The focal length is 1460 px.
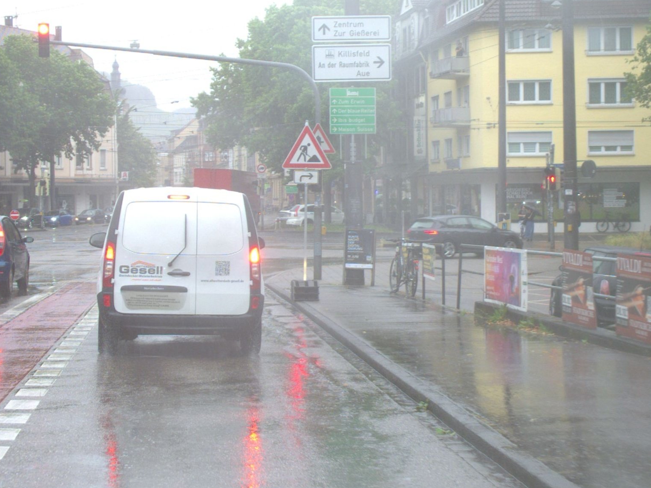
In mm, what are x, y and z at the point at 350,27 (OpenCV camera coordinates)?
(551, -4768, 32317)

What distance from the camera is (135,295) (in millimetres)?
14748

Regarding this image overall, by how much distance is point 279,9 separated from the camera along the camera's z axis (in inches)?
1267

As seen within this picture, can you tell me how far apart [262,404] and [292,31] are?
18465 millimetres

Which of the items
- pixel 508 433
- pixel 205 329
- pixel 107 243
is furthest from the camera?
pixel 107 243

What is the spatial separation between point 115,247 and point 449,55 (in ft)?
60.6

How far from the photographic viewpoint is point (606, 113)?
254ft

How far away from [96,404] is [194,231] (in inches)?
130

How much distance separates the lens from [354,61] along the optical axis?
32.3 metres

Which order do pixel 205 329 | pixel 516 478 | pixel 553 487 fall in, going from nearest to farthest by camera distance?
pixel 553 487 → pixel 516 478 → pixel 205 329

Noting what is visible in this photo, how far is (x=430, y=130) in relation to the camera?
32.4 m

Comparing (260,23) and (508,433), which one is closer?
(508,433)

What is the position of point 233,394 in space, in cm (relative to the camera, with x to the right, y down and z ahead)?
(-93, 151, 1475)

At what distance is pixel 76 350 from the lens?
1467 centimetres

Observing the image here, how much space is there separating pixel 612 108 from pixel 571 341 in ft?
204

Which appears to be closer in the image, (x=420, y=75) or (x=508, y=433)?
(x=508, y=433)

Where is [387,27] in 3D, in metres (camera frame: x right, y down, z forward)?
(1.38, -4.76, 32.31)

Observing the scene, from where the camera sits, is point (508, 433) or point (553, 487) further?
point (508, 433)

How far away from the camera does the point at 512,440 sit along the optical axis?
377 inches

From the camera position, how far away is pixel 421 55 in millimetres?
32275

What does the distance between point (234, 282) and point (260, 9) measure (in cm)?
1818

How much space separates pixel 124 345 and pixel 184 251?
1.12 m

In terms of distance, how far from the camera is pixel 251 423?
14.8m
